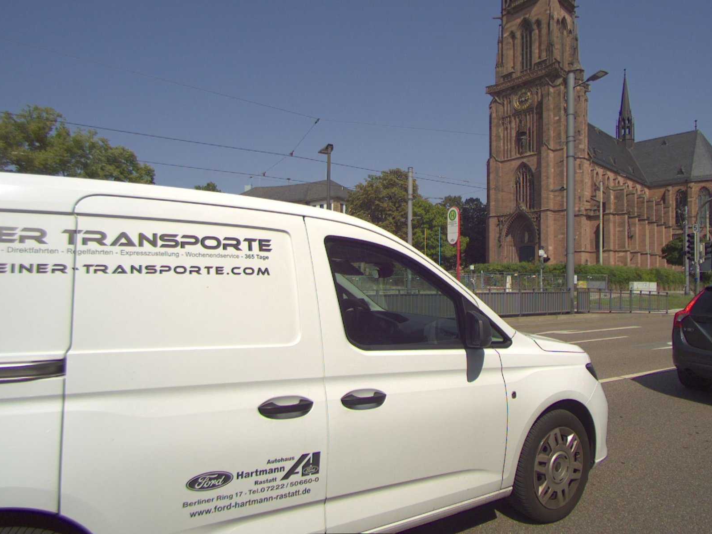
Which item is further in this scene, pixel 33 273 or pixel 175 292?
pixel 175 292

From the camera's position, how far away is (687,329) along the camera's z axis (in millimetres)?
5347

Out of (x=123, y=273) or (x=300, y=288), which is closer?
(x=123, y=273)

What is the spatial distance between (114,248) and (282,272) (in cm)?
63

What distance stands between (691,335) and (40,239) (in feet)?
21.1

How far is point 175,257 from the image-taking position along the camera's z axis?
1.67 metres

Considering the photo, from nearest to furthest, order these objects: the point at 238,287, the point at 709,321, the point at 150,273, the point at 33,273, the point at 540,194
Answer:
1. the point at 33,273
2. the point at 150,273
3. the point at 238,287
4. the point at 709,321
5. the point at 540,194

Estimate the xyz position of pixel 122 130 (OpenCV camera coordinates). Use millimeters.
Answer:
(-879, -491, 1667)

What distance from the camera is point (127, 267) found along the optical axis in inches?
65.1

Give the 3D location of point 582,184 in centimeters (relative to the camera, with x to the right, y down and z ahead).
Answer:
(3715, -1307, 7142)

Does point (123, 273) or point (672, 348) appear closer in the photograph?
point (123, 273)

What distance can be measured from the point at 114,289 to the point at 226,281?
0.42 meters

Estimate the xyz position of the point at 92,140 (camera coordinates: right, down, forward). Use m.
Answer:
(-0.97, -0.45, 1.63)

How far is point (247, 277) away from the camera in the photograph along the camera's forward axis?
69.7 inches

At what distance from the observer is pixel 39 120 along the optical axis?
154cm

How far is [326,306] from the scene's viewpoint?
325 cm

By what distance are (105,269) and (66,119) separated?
54 centimetres

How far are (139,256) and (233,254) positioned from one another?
342 millimetres

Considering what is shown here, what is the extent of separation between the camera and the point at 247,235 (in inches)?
70.4

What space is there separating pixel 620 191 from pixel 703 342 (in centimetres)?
7520

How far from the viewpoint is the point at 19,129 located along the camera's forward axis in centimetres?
151

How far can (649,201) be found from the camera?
78849mm

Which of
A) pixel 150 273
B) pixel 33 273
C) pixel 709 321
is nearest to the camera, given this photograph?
pixel 33 273
